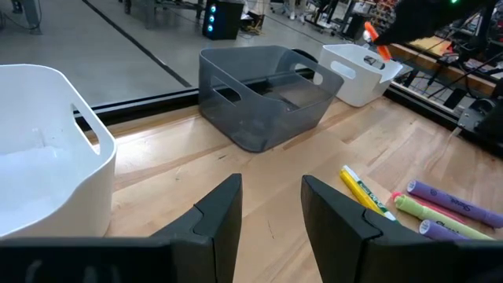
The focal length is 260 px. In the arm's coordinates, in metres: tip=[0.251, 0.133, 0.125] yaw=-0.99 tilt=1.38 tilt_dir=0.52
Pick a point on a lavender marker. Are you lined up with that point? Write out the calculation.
Lavender marker: pixel (418, 189)
Where the gripper would land, going straight down: below the picture
Gap right in the picture ≈ 0.245 m
Gap up in the picture ≈ 0.171 m
Picture right, in the arm's axes = (cos(yaw), sin(yaw)) = (cos(-0.99), sin(-0.99)) = (0.549, -0.836)
Picture up, in the arm's axes = (-sin(yaw), cos(yaw)) = (0.836, 0.549)
Move = gap right × picture right + gap up × picture up = 0.245 × (0.549, -0.836) + 0.171 × (0.836, 0.549) = (0.277, -0.111) m
New position = tip + move = (0.251, 0.133) + (0.277, -0.111) = (0.528, 0.022) m
Length of the move = √(0.277² + (-0.111)²) = 0.298 m
Lined up (within 0.02 m)? 0.298 ≥ 0.02, so no
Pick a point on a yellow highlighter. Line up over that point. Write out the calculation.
Yellow highlighter: pixel (355, 191)
Where the gripper would land, going straight down: below the picture
Gap right in the picture ≈ 0.150 m
Gap up in the picture ≈ 0.149 m
Picture right, in the arm's axes = (cos(yaw), sin(yaw)) = (cos(-0.99), sin(-0.99)) = (0.549, -0.836)
Picture up, in the arm's axes = (-sin(yaw), cos(yaw)) = (0.836, 0.549)
Move = gap right × picture right + gap up × picture up = 0.150 × (0.549, -0.836) + 0.149 × (0.836, 0.549) = (0.207, -0.044) m
New position = tip + move = (0.251, 0.133) + (0.207, -0.044) = (0.458, 0.089) m
Length of the move = √(0.207² + (-0.044)²) = 0.212 m
Lined up to begin with (within 0.02 m)? 0.212 ≥ 0.02, so no
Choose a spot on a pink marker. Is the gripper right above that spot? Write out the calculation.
Pink marker: pixel (397, 193)
Where the gripper would land, going straight down: below the picture
Gap right in the picture ≈ 0.215 m
Gap up in the picture ≈ 0.163 m
Picture right, in the arm's axes = (cos(yaw), sin(yaw)) = (cos(-0.99), sin(-0.99)) = (0.549, -0.836)
Picture up, in the arm's axes = (-sin(yaw), cos(yaw)) = (0.836, 0.549)
Move = gap right × picture right + gap up × picture up = 0.215 × (0.549, -0.836) + 0.163 × (0.836, 0.549) = (0.254, -0.090) m
New position = tip + move = (0.251, 0.133) + (0.254, -0.090) = (0.505, 0.043) m
Length of the move = √(0.254² + (-0.090)²) = 0.269 m
Lined up (within 0.02 m)? 0.269 ≥ 0.02, so no
